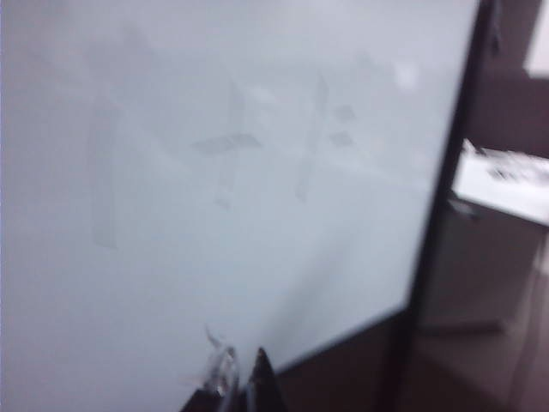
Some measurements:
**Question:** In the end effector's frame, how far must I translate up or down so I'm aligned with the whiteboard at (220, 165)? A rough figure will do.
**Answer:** Move 2 in down.

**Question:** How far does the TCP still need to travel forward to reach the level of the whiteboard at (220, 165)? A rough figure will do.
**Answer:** Looks like 10 in.

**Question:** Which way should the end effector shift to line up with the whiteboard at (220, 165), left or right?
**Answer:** My answer: left.

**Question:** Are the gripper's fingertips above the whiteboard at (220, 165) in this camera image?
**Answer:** No.

